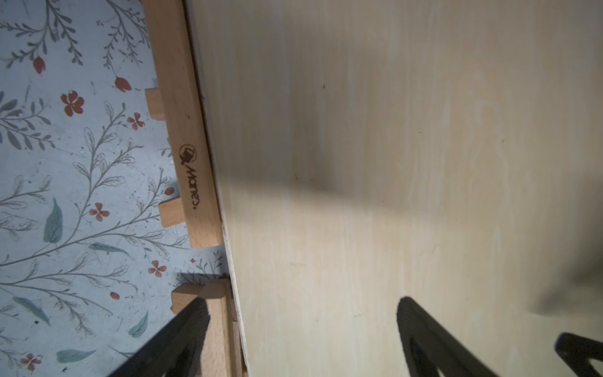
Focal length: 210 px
**Compute the distance between the fingertips and the pale wooden board at (405, 128). (in cm)**
About 11.6cm.

